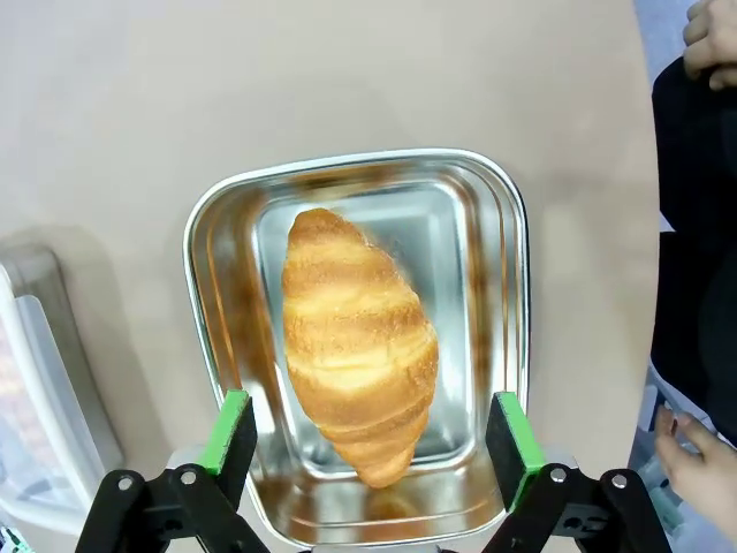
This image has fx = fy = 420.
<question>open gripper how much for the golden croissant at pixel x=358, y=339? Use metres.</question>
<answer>~0.066 metres</answer>
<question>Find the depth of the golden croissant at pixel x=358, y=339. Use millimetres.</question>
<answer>~164 millimetres</answer>
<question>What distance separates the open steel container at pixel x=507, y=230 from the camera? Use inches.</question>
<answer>~6.1 inches</answer>
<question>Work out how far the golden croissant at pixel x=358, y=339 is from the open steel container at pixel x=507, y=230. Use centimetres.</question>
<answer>~7.2 centimetres</answer>
